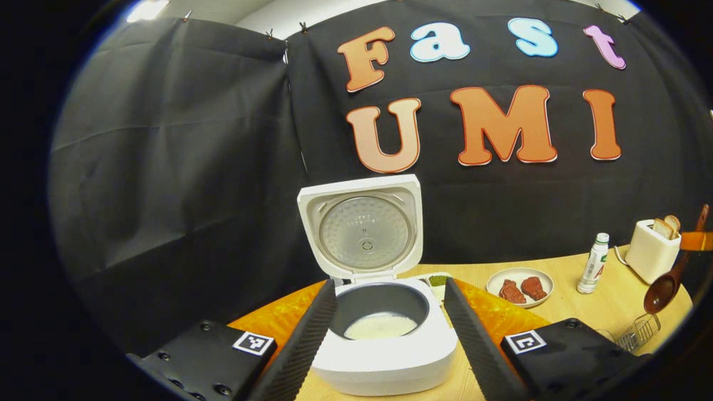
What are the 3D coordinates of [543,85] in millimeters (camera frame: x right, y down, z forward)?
(593, -426, 462)

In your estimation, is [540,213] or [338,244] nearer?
[338,244]

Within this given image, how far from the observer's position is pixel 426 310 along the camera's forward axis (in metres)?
0.360

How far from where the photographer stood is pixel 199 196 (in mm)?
629

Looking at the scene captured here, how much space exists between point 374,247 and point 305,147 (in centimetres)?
81.7

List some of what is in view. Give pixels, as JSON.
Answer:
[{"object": "wire chopstick holder", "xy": [633, 332]}]

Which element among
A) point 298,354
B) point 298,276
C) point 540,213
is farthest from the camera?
point 298,276

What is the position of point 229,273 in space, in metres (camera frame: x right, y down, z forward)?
(-0.471, 0.299, 0.701)

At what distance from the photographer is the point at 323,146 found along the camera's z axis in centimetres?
106.2

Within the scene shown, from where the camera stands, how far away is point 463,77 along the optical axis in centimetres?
62.0

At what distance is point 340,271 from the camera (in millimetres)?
513

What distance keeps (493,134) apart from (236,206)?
37.05 inches

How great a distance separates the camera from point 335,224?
1.512ft

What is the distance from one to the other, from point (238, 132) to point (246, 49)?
1.749 feet

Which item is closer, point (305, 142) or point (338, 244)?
point (338, 244)

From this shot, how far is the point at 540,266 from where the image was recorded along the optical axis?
1.848ft

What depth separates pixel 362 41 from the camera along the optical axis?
799 millimetres

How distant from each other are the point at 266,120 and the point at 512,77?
99.6 centimetres
